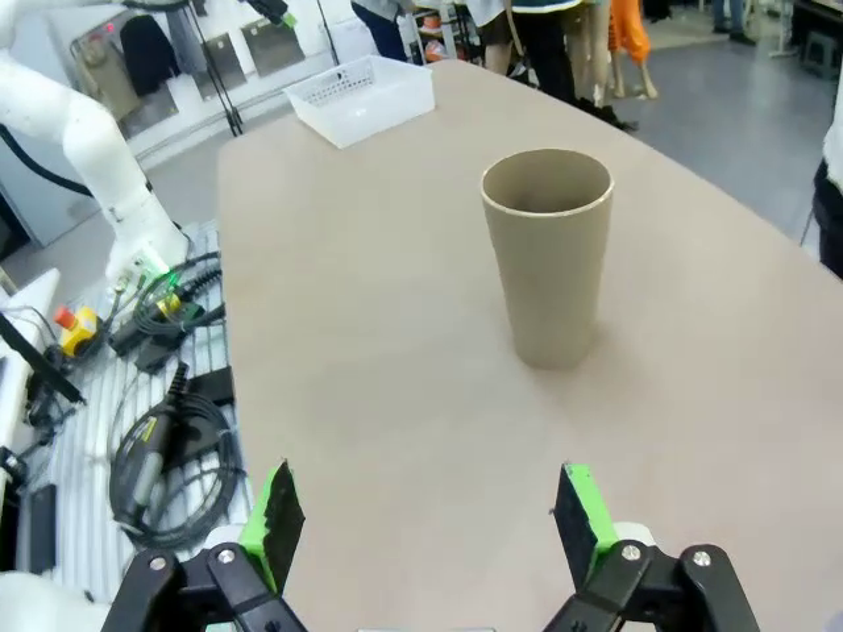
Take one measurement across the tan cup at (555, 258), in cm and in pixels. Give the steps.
True span ≈ 7.0 cm
Opposite edges: (497, 258), (602, 258)
Span in the image = 602 − 497 = 105 px
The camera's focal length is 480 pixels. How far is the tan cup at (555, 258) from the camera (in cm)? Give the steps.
Distance = focal length × true span / span in the image = 480 × 7.0 / 105 = 32.0 cm
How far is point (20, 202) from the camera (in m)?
2.789
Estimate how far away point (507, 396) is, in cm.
36.9
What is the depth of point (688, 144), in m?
2.148
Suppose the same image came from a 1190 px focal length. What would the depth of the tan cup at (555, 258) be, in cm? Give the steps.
Distance = focal length × true span / span in the image = 1190 × 7.0 / 105 = 79.3 cm
